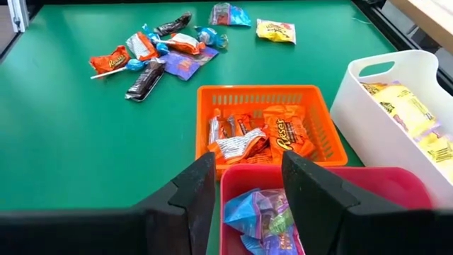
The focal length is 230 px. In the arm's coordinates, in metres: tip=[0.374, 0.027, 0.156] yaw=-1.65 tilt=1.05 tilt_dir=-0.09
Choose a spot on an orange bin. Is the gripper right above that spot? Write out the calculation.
Orange bin: at (262, 92)
Going straight down, the gripper lands at: (232, 244)
Offset right in the picture: about 0.037 m
Offset up in the picture: about 0.163 m
Picture right, in the arm's axes = (cos(yaw), sin(yaw)) = (cos(-1.65), sin(-1.65)) = (-0.079, -0.997)
Picture up, in the arm's axes = (-sin(yaw), cos(yaw)) = (0.997, -0.079)
Move = offset right * picture right + offset up * picture up = 0.037 * (-0.079, -0.997) + 0.163 * (0.997, -0.079) = (0.160, -0.050) m
Goal = tip + move = (0.374, 0.027) + (0.160, -0.050) = (0.534, -0.023) m
Length of the move = sqrt(0.160^2 + (-0.050)^2) = 0.168 m
Lined up (within 0.02 m)? 0.168 >= 0.02, so no
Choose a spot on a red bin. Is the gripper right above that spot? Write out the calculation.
Red bin: at (368, 176)
Going straight down, the gripper lands at: (232, 244)
Offset right in the picture: about 0.131 m
Offset up in the picture: about 0.050 m
Picture right, in the arm's axes = (cos(yaw), sin(yaw)) = (cos(-1.65), sin(-1.65)) = (-0.079, -0.997)
Picture up, in the arm's axes = (-sin(yaw), cos(yaw)) = (0.997, -0.079)
Move = offset right * picture right + offset up * picture up = 0.131 * (-0.079, -0.997) + 0.050 * (0.997, -0.079) = (0.040, -0.135) m
Goal = tip + move = (0.374, 0.027) + (0.040, -0.135) = (0.414, -0.108) m
Length of the move = sqrt(0.040^2 + (-0.135)^2) = 0.141 m
Lined up (within 0.02 m)? 0.141 >= 0.02, so no
